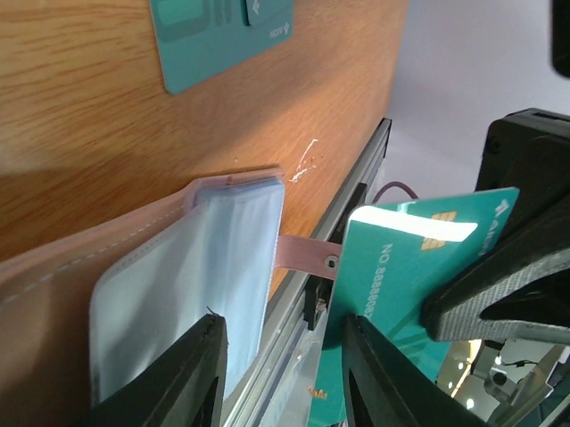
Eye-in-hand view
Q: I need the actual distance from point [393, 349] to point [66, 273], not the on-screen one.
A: 7.4 cm
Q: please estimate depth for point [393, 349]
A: 7.2 cm
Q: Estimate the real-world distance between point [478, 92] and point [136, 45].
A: 57.9 cm
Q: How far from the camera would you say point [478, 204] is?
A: 8.9 cm
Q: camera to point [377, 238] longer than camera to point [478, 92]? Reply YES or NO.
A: NO
